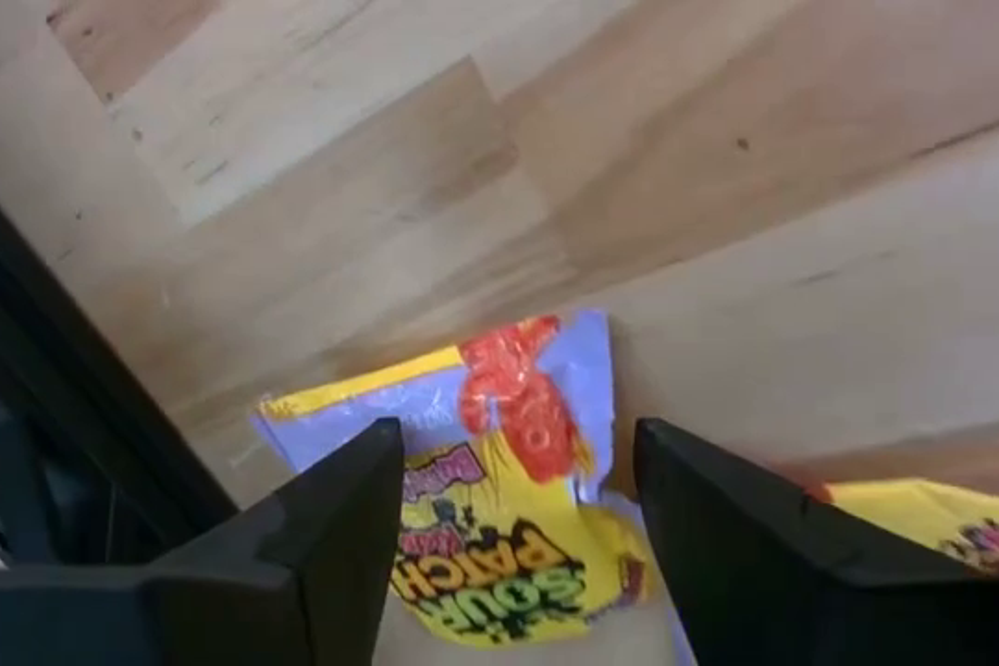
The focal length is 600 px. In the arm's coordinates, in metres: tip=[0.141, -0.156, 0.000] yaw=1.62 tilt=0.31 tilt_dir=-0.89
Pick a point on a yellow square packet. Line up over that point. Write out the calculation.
Yellow square packet: pixel (498, 500)
Spot straight below the gripper: (521, 443)
Error right in the picture ≈ -0.002 m
Error up in the picture ≈ -0.007 m
Picture right, in the arm's axes = (cos(yaw), sin(yaw)) = (cos(1.62), sin(1.62)) = (-0.049, 0.999)
Picture up, in the arm's axes = (-sin(yaw), cos(yaw)) = (-0.999, -0.049)
Move = error right × picture right + error up × picture up = -0.002 × (-0.049, 0.999) + (-0.007) × (-0.999, -0.049) = (0.007, -0.002) m
Target = tip + move = (0.141, -0.156) + (0.007, -0.002) = (0.148, -0.158) m
Distance to move = √(0.007² + (-0.002)²) = 0.007 m
Lined up already (within 0.02 m)? 0.007 < 0.02, so yes
